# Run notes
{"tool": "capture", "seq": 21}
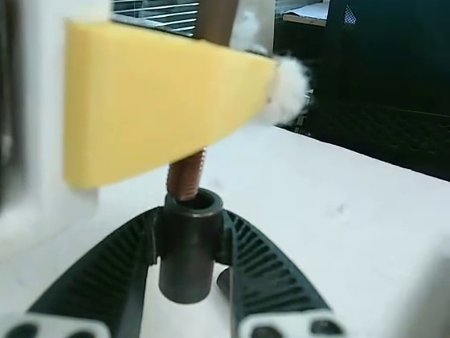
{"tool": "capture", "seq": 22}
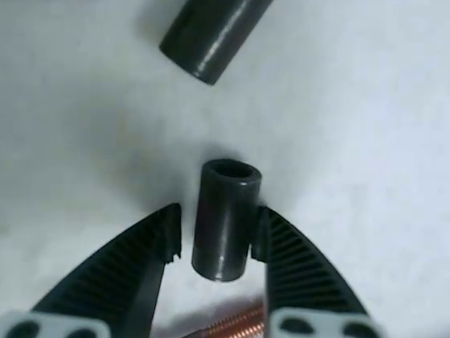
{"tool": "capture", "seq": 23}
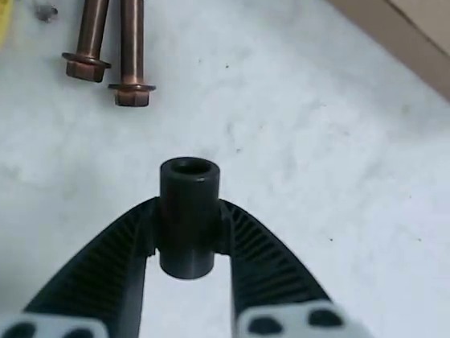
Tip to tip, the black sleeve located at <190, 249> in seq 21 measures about 1.6 inches.
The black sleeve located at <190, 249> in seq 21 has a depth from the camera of 4.6 inches.
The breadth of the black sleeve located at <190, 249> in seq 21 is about 0.9 inches.
